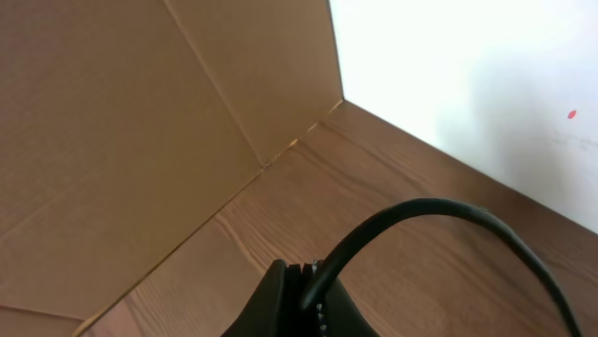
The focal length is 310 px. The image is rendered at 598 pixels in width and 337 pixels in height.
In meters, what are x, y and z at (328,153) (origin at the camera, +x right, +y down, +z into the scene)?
(0.056, -0.028, 0.586)

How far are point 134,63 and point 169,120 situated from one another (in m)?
0.087

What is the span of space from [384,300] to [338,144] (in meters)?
0.288

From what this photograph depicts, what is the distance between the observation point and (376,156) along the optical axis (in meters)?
0.558

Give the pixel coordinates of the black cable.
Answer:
(441, 208)

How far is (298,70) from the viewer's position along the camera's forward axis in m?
0.525

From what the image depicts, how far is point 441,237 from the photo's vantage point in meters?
0.453

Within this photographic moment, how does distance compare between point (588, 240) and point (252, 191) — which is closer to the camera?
point (588, 240)

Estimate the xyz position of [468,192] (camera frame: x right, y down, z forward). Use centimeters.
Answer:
(26.6, 3.8, 48.2)

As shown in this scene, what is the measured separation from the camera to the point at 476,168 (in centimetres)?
49.8

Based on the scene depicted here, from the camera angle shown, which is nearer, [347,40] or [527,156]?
[527,156]

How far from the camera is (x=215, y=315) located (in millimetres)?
466

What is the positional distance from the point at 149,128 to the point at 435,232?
16.88 inches

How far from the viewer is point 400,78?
49.2 centimetres

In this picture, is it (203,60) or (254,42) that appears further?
(254,42)

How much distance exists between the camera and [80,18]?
0.968 feet

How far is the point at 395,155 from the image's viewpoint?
21.64 inches

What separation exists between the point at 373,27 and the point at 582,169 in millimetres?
326
